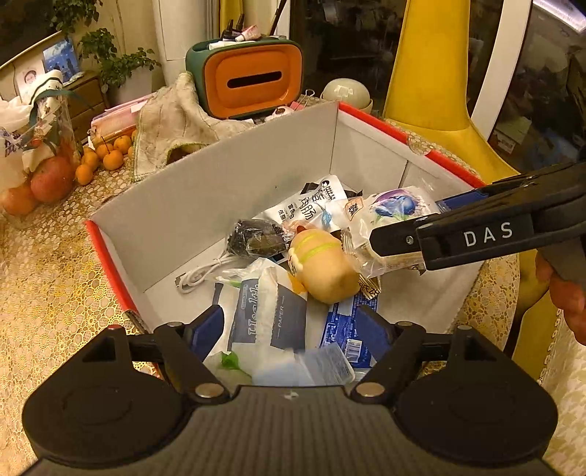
### Between the surface at (x=275, y=320) and the surface at (x=122, y=45), which is nearer the lens?
the surface at (x=275, y=320)

### The surface at (x=373, y=376) and the surface at (x=234, y=181): which is further from the camera?
the surface at (x=234, y=181)

### Which has the lower depth value, the surface at (x=490, y=172) or the surface at (x=389, y=309)?
the surface at (x=389, y=309)

### Depth to the surface at (x=411, y=331), please. (Unit: meters)
0.091 metres

### how far is it the surface at (x=389, y=309) to the surface at (x=373, y=376)
(Unit: meters)
0.189 metres

### Find the distance between the surface at (x=411, y=331) and the surface at (x=234, y=181). (Unit: meters)
0.205 metres

